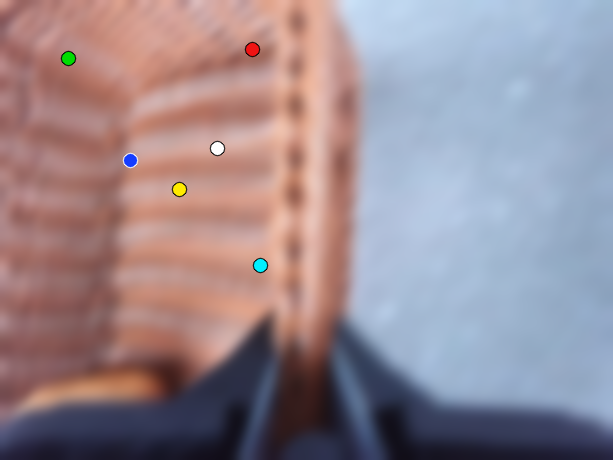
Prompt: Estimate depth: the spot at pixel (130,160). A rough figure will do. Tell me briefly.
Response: I'd estimate 239 mm.

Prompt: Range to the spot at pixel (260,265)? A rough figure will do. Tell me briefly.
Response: Roughly 183 mm from the viewpoint.

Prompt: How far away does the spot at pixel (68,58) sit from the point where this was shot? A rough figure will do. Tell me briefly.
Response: Roughly 214 mm.

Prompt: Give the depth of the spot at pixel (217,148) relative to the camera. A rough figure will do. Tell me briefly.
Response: About 208 mm from the camera.

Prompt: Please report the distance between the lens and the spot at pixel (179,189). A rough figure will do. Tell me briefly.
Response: The depth is 216 mm.

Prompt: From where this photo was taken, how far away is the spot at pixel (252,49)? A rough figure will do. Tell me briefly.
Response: Somewhere near 205 mm.

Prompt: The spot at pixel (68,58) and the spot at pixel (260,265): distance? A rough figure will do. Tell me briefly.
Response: My estimate is 135 mm.

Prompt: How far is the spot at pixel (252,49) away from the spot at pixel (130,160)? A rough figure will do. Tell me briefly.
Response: approx 88 mm

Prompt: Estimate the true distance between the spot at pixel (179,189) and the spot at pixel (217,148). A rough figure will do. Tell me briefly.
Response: Around 28 mm.

